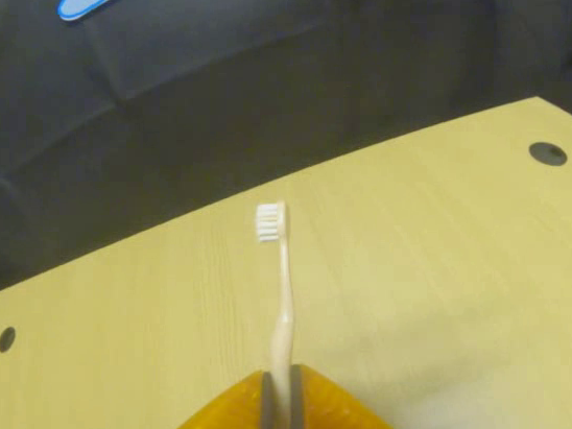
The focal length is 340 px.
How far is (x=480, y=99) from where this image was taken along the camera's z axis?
52.7cm

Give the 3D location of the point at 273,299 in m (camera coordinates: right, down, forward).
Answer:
(-0.011, 0.089, 0.314)

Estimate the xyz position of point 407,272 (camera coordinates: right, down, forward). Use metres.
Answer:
(0.114, 0.058, 0.301)

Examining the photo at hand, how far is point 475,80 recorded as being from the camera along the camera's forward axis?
50.3 centimetres

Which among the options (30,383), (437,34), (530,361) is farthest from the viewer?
(437,34)

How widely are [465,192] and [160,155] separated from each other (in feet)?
1.393

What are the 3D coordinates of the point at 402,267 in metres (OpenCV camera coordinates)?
(0.110, 0.054, 0.307)

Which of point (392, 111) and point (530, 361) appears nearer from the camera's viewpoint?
point (530, 361)

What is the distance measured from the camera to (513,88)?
52.1cm

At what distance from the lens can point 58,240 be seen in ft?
1.845

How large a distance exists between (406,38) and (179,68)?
332mm

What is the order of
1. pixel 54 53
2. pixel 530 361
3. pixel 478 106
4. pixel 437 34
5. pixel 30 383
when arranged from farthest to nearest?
pixel 478 106 > pixel 437 34 > pixel 54 53 > pixel 30 383 > pixel 530 361

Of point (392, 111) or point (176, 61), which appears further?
point (392, 111)

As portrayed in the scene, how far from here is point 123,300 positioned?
1.187 feet

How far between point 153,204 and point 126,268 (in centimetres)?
16.9

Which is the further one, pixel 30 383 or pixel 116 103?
pixel 116 103

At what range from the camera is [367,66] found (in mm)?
456

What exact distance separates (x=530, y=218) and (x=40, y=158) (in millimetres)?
698

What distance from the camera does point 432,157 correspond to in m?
0.431

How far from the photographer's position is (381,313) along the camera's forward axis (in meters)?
0.275

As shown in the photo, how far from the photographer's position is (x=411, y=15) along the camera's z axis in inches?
16.25

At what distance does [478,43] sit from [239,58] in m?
0.404

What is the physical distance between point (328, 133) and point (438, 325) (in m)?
0.361
